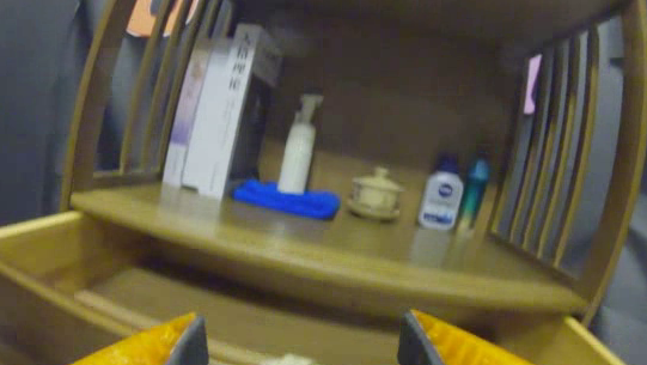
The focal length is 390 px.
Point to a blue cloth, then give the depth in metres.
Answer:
[286,199], 0.521 metres

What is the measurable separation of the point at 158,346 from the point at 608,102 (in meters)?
1.155

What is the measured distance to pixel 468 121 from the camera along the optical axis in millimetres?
634

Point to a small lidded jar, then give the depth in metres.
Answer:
(376, 194), 0.576 metres

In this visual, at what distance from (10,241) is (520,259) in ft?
1.918

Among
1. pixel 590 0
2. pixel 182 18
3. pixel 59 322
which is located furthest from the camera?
pixel 182 18

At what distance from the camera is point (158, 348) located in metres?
0.110

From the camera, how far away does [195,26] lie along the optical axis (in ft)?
1.633

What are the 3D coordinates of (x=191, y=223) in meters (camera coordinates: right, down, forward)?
(-0.129, 0.047, 0.362)

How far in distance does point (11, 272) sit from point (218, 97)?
1.262 ft

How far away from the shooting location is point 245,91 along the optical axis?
49.5cm

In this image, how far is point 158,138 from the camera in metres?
0.517

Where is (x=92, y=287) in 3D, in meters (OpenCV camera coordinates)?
(-0.259, 0.140, 0.363)

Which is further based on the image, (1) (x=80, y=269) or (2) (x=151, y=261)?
(2) (x=151, y=261)

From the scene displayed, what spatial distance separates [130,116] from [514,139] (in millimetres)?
590

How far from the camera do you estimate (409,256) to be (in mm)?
404

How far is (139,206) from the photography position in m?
0.373

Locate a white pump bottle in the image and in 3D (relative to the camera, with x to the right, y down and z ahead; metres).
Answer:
[298, 145], at (-0.040, -0.067, 0.610)

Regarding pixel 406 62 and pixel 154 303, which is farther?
pixel 406 62

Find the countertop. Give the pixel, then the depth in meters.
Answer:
[304,247], 0.369 meters

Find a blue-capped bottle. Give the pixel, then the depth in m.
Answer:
(441, 196), 0.613 m

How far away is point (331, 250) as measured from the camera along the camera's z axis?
0.374 meters
